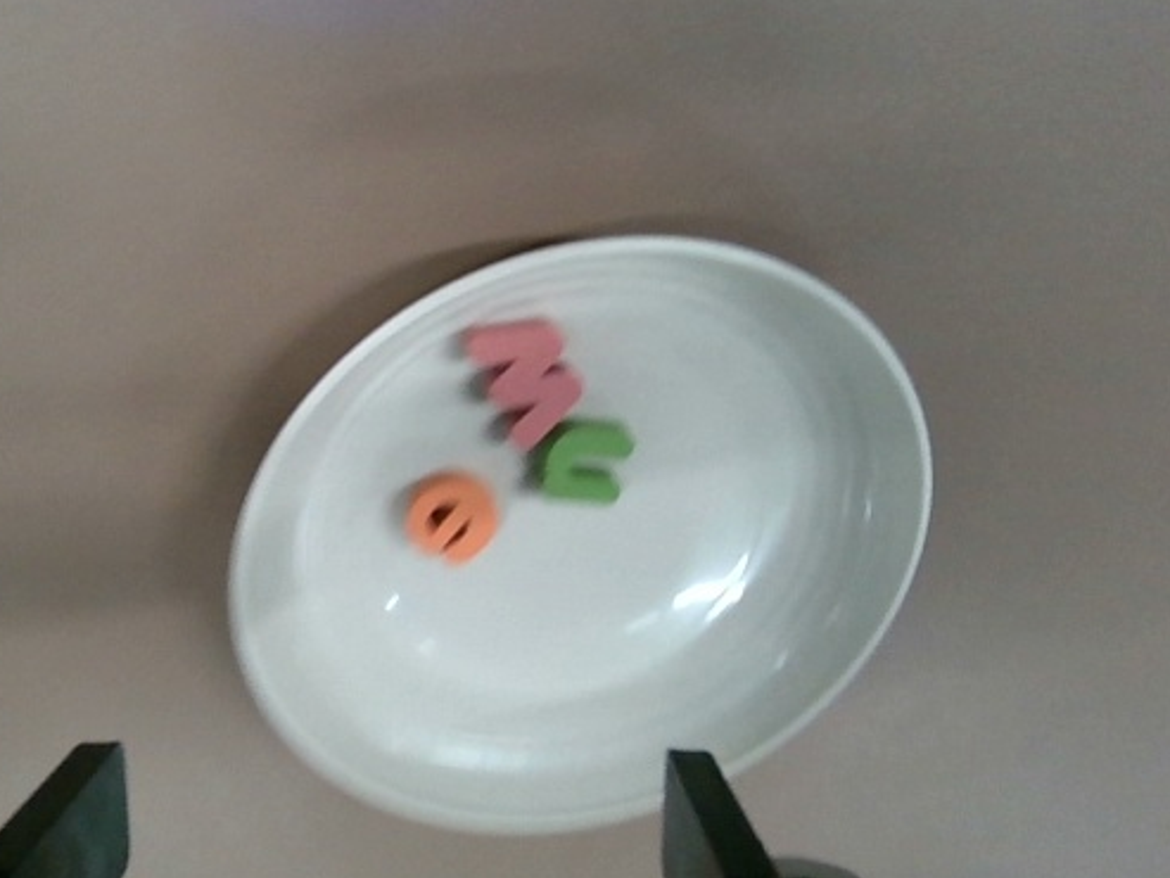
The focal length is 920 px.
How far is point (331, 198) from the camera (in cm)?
22.1
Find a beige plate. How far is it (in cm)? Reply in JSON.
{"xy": [744, 646], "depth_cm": 30.1}
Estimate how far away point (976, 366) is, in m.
0.28
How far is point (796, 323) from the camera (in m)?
0.24
